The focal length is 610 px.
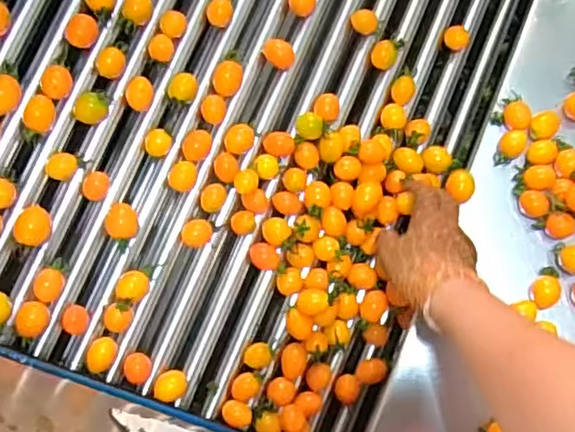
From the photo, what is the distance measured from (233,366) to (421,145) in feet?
0.916

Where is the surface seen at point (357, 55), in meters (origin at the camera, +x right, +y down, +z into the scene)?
(0.069, -0.156, 0.595)

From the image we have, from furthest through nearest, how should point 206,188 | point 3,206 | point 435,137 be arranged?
point 435,137 > point 206,188 > point 3,206

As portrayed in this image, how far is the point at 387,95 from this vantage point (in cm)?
59.9

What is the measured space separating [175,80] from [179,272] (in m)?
0.169

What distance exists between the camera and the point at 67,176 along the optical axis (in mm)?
513

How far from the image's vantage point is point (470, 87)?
637 millimetres

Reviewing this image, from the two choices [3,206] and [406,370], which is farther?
[406,370]

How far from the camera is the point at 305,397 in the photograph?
1.848 ft

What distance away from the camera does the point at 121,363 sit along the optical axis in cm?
52.6

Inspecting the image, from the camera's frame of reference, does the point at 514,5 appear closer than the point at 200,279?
No

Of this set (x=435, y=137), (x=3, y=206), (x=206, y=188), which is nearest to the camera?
(x=3, y=206)

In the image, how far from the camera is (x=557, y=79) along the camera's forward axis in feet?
1.876

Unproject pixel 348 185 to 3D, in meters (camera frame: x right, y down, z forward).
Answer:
(0.057, -0.028, 0.568)

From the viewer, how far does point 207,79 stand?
1.811 ft

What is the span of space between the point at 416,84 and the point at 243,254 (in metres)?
0.238

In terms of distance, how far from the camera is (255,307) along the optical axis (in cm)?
56.6

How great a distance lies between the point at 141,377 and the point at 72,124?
0.723 ft

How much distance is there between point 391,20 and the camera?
23.69 inches

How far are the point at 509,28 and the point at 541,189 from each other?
0.216m

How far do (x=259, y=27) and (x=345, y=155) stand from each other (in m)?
0.143

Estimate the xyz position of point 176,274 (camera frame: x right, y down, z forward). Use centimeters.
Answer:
(-9.9, 5.3, 54.7)
